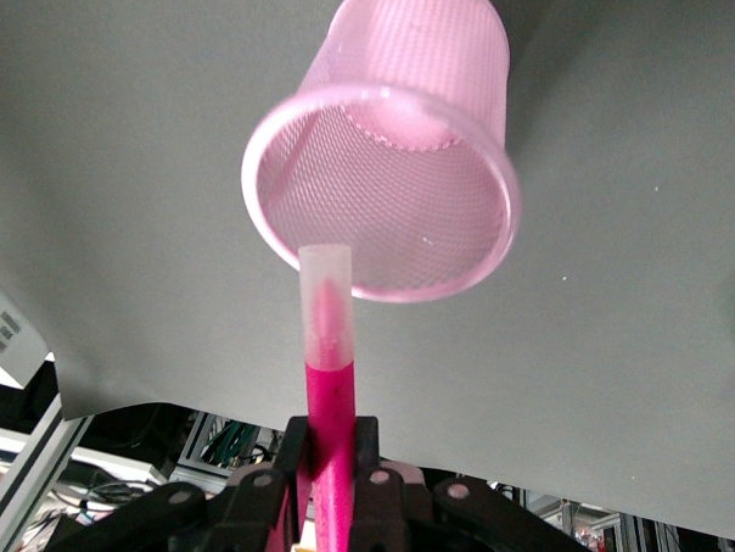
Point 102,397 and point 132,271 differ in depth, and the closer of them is point 132,271.
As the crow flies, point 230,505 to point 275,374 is 394 mm.
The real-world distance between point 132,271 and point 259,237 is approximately 140 mm.
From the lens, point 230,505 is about 106 mm away.
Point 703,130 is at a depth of 210 mm.
